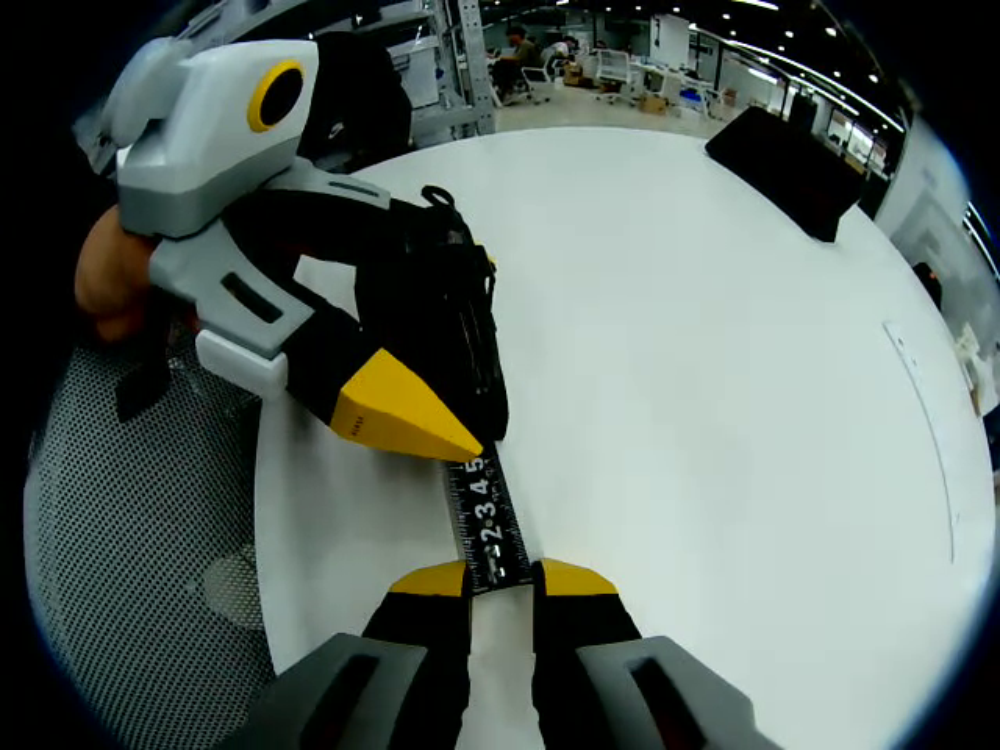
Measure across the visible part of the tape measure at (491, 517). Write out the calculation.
Real span ≈ 2.1 cm
Endpoints: (456, 527), (512, 512)
Span in pixels = √((512 - 456)² + (527 - 512)²) = 58 px
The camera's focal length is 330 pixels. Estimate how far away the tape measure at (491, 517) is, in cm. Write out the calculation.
Depth = focal length · real span / span in pixels = 330 · 2.1 / 58 = 11.9 cm
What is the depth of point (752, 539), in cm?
11.7
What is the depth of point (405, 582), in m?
0.086
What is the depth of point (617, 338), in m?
0.174
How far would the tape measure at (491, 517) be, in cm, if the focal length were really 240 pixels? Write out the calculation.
Depth = focal length · real span / span in pixels = 240 · 2.1 / 58 = 8.7 cm
